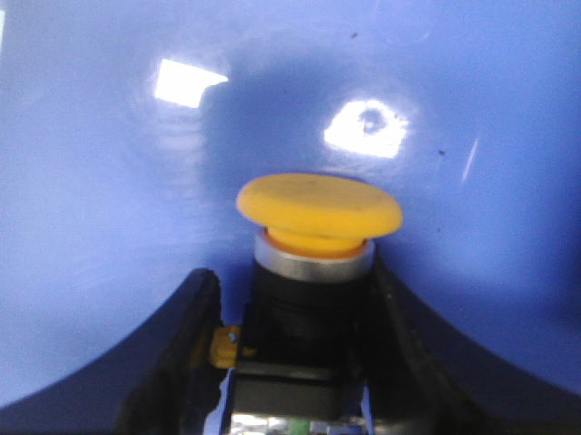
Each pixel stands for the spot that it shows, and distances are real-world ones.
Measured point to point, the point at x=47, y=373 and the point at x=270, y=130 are 0.10 meters apart.
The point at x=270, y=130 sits 0.12 meters from the camera.
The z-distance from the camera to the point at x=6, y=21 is 0.12 meters.
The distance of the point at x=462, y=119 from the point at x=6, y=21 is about 0.12 meters.
